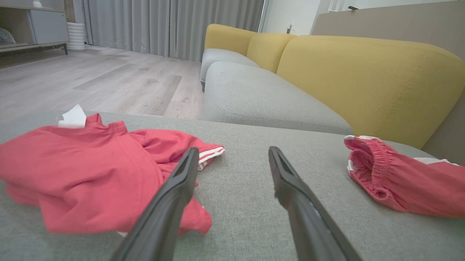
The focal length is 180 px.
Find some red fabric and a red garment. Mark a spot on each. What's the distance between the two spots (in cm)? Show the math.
Red fabric: pixel (419, 187), depth ≈ 21.3 cm
Red garment: pixel (89, 172), depth ≈ 14.3 cm
Offset in the image plane ≈ 35.4 cm
Depth offset = 21.3 - 14.3 = 7.0 cm
Straight-line distance = √(offset in the image plane² + depth offset²) = √(35.4² + 7.0²) = 36.1 cm
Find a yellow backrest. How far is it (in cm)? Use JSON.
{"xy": [388, 82], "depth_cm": 61.7}
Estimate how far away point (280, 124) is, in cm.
60.2
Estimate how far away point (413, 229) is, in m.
0.21
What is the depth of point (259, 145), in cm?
31.9
